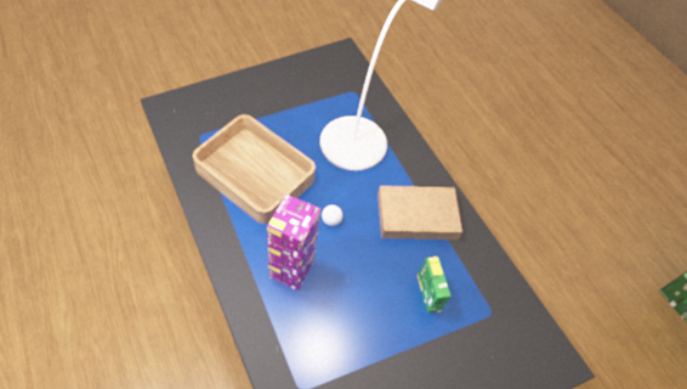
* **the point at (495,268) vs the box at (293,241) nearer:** the box at (293,241)
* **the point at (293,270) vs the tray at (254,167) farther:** the tray at (254,167)
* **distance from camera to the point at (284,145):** 1.23 m
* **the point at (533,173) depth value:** 2.14 m
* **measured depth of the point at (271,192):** 1.20 m
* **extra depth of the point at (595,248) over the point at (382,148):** 0.70 m
